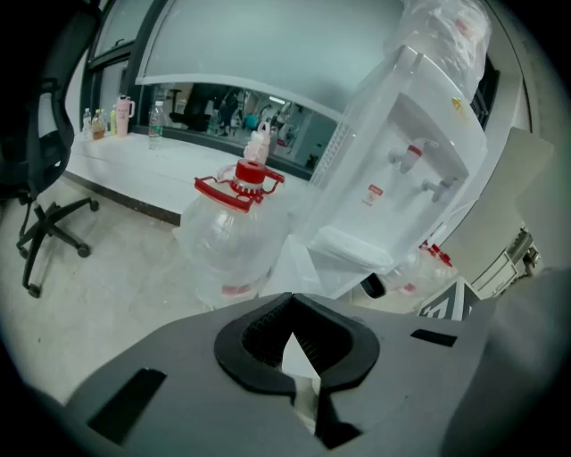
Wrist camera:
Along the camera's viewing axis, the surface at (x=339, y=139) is 27.2 cm out.
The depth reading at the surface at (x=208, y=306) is 43.2 cm.
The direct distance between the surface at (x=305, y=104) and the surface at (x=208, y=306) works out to 106.6 cm.
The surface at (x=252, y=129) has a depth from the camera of 72.7 cm.
